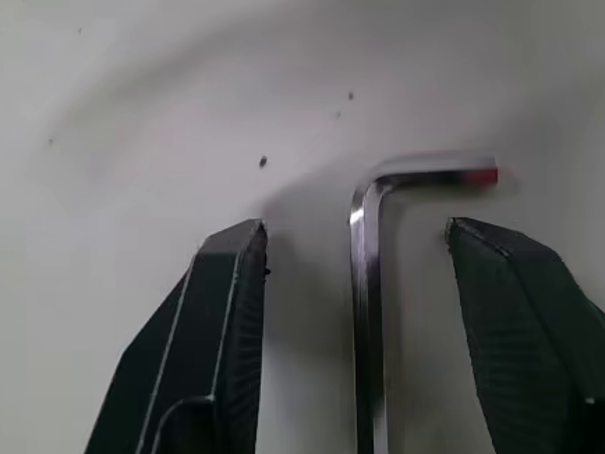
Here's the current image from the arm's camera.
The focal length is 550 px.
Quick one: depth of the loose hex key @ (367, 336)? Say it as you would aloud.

ten centimetres

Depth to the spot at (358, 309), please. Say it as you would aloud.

ten centimetres

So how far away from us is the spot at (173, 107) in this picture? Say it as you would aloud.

twelve centimetres

